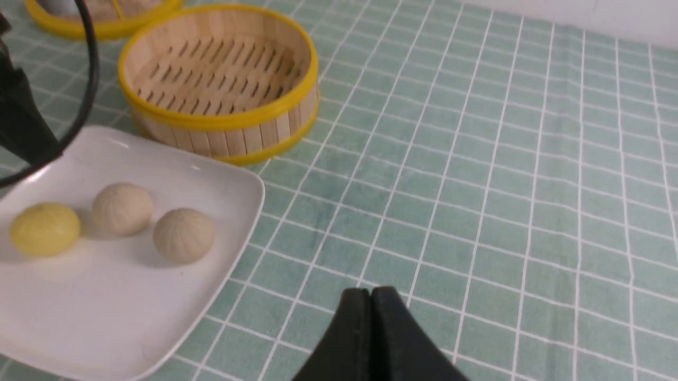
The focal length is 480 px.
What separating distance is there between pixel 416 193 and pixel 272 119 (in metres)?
0.18

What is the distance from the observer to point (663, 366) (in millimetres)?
407

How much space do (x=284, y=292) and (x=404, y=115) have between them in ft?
0.97

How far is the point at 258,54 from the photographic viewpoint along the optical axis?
2.139 feet

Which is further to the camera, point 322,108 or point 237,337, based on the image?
point 322,108

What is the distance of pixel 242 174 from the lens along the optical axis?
508 mm

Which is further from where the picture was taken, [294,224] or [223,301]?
[294,224]

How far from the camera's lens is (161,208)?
0.50 m

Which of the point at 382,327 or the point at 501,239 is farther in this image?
the point at 501,239

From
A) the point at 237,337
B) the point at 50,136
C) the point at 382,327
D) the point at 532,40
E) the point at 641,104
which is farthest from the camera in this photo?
the point at 532,40

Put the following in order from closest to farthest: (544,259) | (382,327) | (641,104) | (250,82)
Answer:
(382,327)
(544,259)
(250,82)
(641,104)

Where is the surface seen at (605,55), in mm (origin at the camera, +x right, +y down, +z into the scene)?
(388, -219, 731)

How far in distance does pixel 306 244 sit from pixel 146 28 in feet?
1.20

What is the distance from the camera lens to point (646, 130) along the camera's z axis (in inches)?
24.17

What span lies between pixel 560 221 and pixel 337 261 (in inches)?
9.54

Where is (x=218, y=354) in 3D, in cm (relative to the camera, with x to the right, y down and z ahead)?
(-11.0, 13.0, 40.4)

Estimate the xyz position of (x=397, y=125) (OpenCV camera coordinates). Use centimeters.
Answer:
(6.1, -9.4, 61.0)

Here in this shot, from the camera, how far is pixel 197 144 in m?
0.53

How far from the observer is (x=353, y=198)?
0.53m

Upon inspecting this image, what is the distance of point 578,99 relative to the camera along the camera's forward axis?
65.6cm

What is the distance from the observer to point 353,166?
0.56 metres

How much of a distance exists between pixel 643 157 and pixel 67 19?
2.710 ft

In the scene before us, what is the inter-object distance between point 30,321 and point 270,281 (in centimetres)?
20.3
